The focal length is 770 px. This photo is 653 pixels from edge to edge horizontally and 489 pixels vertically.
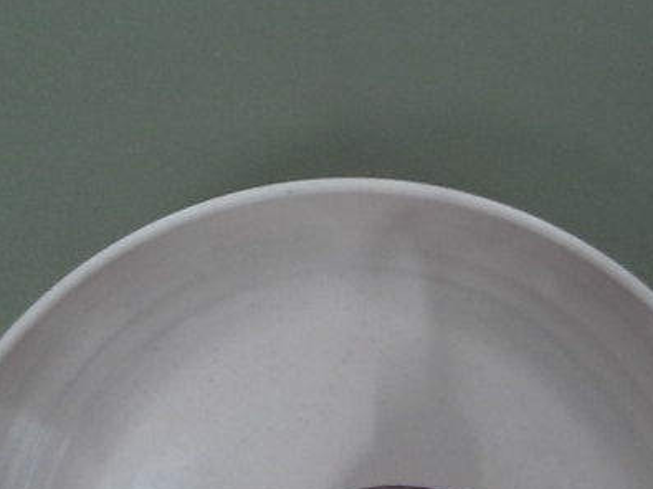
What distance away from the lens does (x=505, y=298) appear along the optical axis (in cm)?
18.0

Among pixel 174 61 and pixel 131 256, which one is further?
pixel 174 61

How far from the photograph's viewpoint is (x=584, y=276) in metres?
0.169

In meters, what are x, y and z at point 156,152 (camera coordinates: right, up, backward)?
(-0.043, 0.023, -0.198)

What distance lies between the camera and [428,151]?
19.2 cm

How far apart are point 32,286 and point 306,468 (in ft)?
0.276

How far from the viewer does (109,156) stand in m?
0.199

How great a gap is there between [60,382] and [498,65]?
13.1 cm

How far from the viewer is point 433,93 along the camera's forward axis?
19.1 centimetres

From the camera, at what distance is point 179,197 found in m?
0.198

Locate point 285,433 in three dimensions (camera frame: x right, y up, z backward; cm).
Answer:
(-1.0, -4.6, -19.1)

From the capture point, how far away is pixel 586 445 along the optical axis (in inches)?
7.23

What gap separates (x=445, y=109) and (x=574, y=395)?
77 mm

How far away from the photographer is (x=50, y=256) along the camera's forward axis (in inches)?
7.92

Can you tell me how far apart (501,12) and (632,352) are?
8.9cm

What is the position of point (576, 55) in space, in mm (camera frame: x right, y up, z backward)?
(62, 47, -188)

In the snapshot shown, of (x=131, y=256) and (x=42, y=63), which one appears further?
(x=42, y=63)

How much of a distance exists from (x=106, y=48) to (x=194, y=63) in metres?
0.023

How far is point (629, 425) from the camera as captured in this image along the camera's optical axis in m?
0.180

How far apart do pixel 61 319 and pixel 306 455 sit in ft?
0.217
